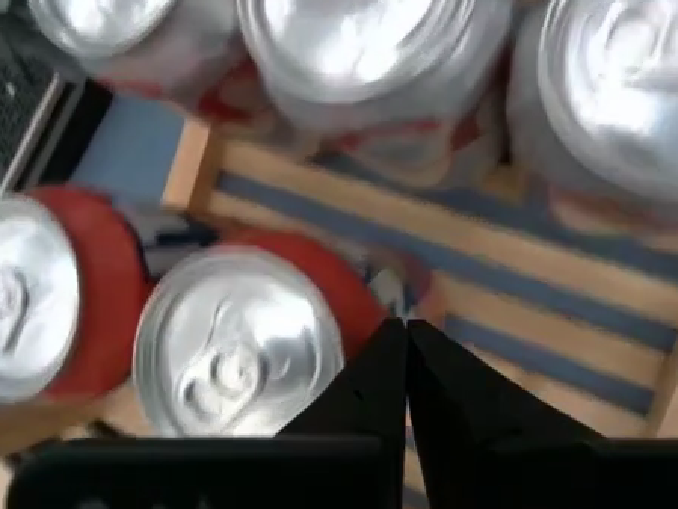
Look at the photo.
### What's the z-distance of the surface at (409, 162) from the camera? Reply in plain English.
Along the camera's viewing axis, the surface at (409, 162) is 5.6 inches out.

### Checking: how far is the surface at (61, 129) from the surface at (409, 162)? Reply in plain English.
Going straight from the surface at (61, 129) to the surface at (409, 162) covers 9.4 inches.

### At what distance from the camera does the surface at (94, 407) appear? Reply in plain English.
The distance between the camera and the surface at (94, 407) comes out to 9.7 inches.

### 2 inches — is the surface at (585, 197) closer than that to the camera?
nope

